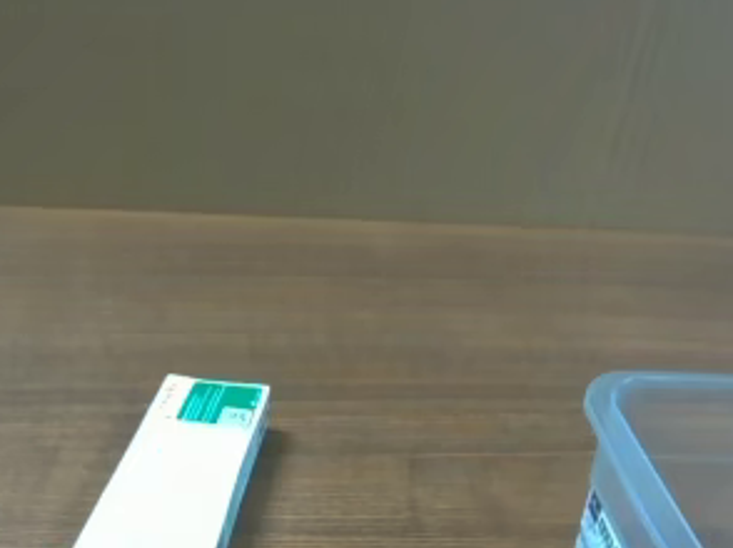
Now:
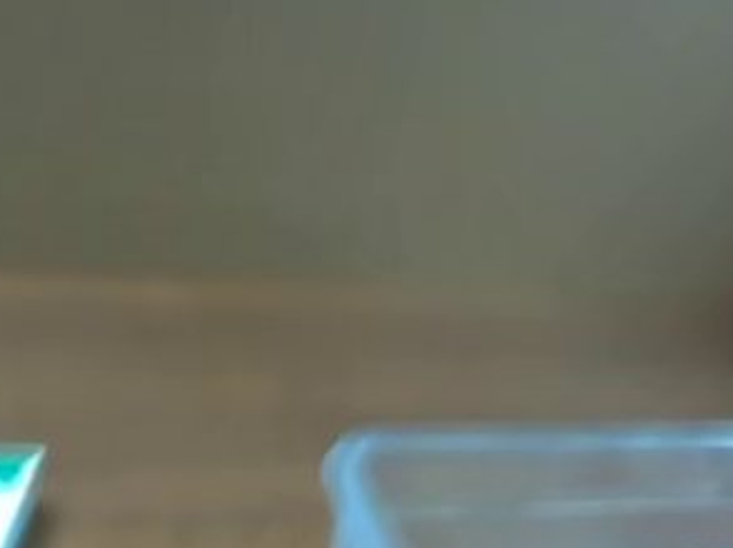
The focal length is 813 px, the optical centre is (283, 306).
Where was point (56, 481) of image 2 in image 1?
[285, 412]
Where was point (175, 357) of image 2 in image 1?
[395, 293]
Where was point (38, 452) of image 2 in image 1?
[265, 388]
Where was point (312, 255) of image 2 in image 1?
[535, 186]
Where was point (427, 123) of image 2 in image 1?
[669, 34]
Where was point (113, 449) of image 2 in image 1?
[338, 382]
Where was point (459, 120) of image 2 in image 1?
[707, 28]
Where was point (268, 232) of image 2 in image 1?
[487, 164]
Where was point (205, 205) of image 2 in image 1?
[421, 137]
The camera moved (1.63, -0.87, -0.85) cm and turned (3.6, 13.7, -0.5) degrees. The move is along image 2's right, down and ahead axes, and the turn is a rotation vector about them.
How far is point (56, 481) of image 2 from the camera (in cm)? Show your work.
In image 1: (285, 412)
Lens distortion: small
Without the rotation = (285, 412) rotated by (-3.6, -13.7, 0.5) degrees = (85, 468)
Parallax in x = 85 − 56 = 29 px
Pixels from centre = 85 − 283 = -198 px
Depth = (focal length × move right − pixels from centre × move ahead) / parallax = (813 × 1.63 − (-198) × (-0.85)) / 29 = (1325.19 − 168.3) / 29 = 1156.89 / 29 = 39.9 cm
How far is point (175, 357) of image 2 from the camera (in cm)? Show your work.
In image 1: (395, 293)
Lens distortion: small
Without the rotation = (395, 293) rotated by (-3.6, -13.7, 0.5) degrees = (199, 344)
Parallax in x = 199 − 175 = 24 px
Pixels from centre = 199 − 283 = -84 px
Depth = (focal length × move right − pixels from centre × move ahead) / parallax = (813 × 1.63 − (-84) × (-0.85)) / 24 = (1325.19 − 71.4) / 24 = 1253.79 / 24 = 52.2 cm
